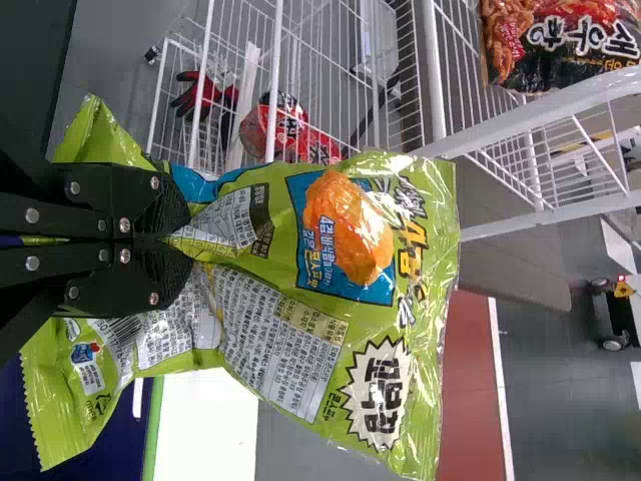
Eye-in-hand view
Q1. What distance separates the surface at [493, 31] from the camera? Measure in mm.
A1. 508 mm

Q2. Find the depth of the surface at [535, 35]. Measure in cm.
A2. 48.6 cm

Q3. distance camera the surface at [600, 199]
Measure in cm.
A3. 48.2 cm

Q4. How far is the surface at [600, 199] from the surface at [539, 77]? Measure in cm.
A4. 17.2 cm

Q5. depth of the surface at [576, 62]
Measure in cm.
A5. 47.6 cm

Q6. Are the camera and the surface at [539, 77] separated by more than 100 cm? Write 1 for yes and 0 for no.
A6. 0

